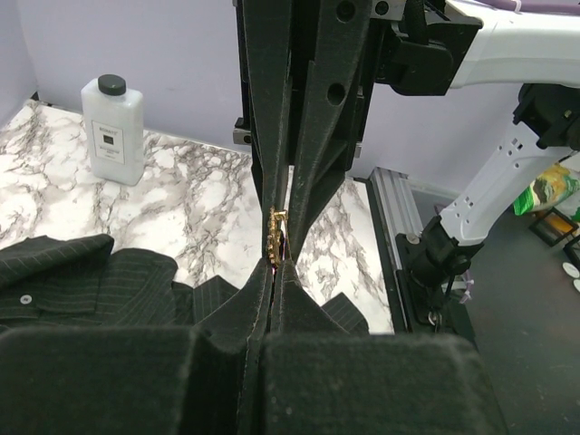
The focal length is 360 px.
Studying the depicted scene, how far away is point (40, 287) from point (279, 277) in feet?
1.508

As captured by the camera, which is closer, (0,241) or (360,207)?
(0,241)

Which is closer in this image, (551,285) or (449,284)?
(449,284)

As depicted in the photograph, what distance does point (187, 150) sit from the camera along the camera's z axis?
0.717 meters

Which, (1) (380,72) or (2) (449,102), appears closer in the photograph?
(1) (380,72)

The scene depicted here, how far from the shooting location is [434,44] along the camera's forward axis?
0.251 m

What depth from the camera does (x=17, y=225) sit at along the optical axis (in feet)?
1.657

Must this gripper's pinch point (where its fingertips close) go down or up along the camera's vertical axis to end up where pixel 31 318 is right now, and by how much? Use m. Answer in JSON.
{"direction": "down", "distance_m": 0.098}

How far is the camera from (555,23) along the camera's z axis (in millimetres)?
297

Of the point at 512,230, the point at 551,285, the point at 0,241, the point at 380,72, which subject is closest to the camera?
the point at 380,72

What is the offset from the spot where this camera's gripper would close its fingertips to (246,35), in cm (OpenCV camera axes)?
(-1.4, -10.0, 0.4)

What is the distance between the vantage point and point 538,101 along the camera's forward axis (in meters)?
0.399

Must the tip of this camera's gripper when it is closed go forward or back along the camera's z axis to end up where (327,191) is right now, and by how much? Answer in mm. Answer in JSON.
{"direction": "forward", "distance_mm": 48}

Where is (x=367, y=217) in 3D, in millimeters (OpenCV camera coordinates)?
(158, -8, 748)

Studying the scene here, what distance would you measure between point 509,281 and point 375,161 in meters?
0.392

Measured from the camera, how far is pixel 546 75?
0.320 m

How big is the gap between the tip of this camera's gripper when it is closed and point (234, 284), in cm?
41.7

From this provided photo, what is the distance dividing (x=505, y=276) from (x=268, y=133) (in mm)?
771

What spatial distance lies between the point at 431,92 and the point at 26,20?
0.720m

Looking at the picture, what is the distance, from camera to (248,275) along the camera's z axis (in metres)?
0.568

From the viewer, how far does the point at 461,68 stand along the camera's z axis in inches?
11.01

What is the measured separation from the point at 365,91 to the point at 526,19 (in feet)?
0.666

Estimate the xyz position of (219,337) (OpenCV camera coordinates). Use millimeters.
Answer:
(-15, 23, 71)

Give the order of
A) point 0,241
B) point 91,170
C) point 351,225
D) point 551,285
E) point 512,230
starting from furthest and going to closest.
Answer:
1. point 512,230
2. point 551,285
3. point 351,225
4. point 91,170
5. point 0,241

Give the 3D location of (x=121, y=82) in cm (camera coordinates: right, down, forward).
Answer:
(-24.2, -19.7, 50.0)

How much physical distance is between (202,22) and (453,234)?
0.560 metres

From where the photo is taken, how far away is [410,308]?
611 millimetres
